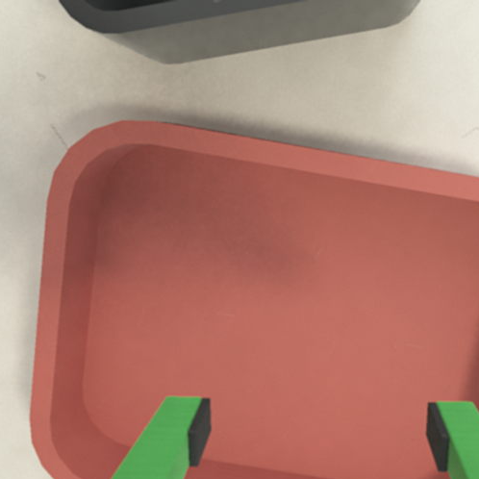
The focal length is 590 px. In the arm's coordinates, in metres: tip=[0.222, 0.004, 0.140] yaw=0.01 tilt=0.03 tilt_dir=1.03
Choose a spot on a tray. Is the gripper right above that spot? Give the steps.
Tray: at (288, 318)
Going straight down, the gripper lands at: (317, 307)
Offset right in the picture: about -0.012 m
Offset up in the picture: about -0.006 m
Picture right, in the arm's axes = (cos(yaw), sin(yaw)) = (cos(0.01), sin(0.01)) = (1.000, 0.010)
Picture up, in the arm's axes = (-sin(yaw), cos(yaw)) = (-0.010, 1.000)
Move = offset right * picture right + offset up * picture up = -0.012 * (1.000, 0.010) + (-0.006) * (-0.010, 1.000) = (-0.012, -0.006) m
Goal = tip + move = (0.222, 0.004) + (-0.012, -0.006) = (0.210, -0.002) m
Length of the move = sqrt((-0.012)^2 + (-0.006)^2) = 0.013 m
Lined up (within 0.02 m)? 0.013 < 0.02, so yes
